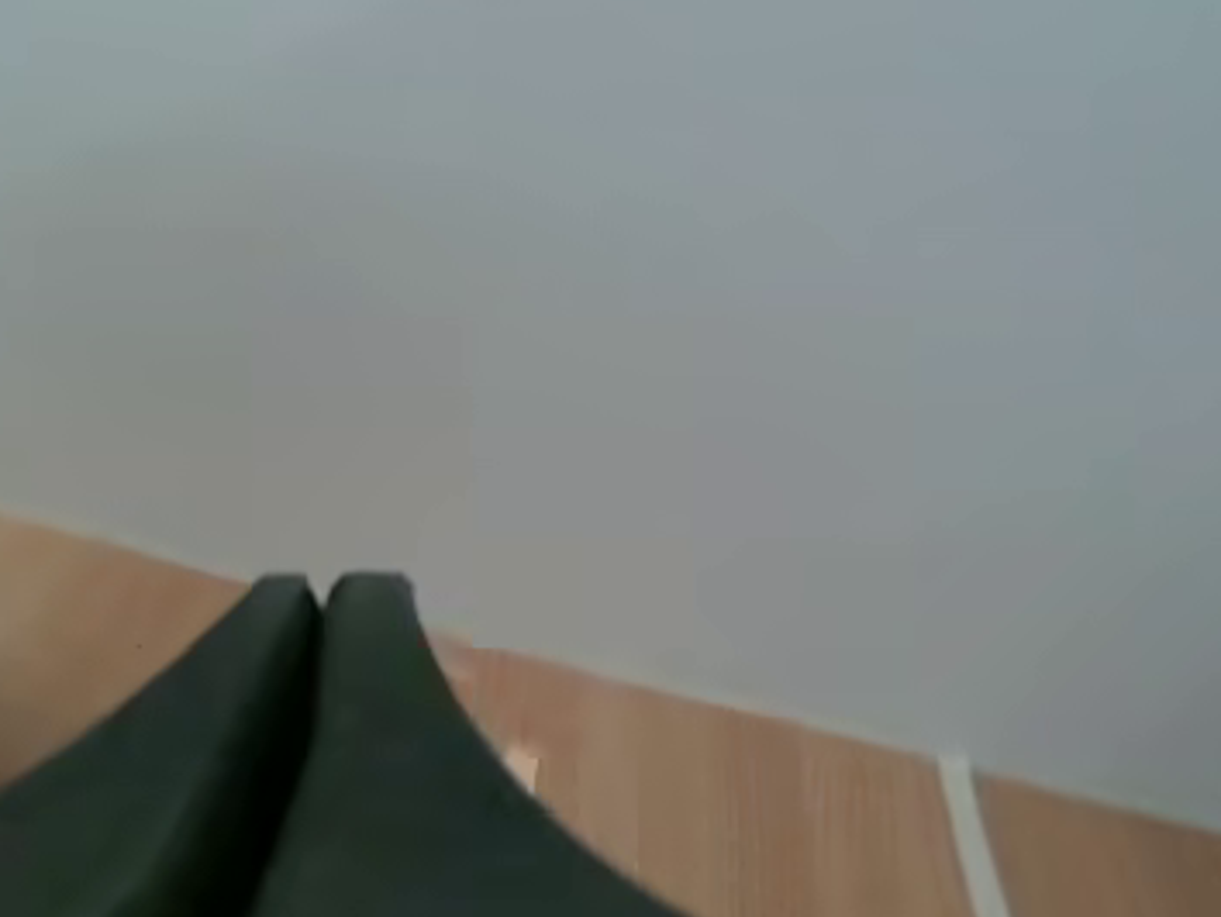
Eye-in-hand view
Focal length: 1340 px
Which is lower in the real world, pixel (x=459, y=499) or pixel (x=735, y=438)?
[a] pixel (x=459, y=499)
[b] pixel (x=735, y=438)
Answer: [a] pixel (x=459, y=499)
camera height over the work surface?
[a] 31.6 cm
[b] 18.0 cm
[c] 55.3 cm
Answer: [a] 31.6 cm
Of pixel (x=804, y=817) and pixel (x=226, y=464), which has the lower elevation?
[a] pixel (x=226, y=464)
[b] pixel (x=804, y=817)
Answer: [b] pixel (x=804, y=817)
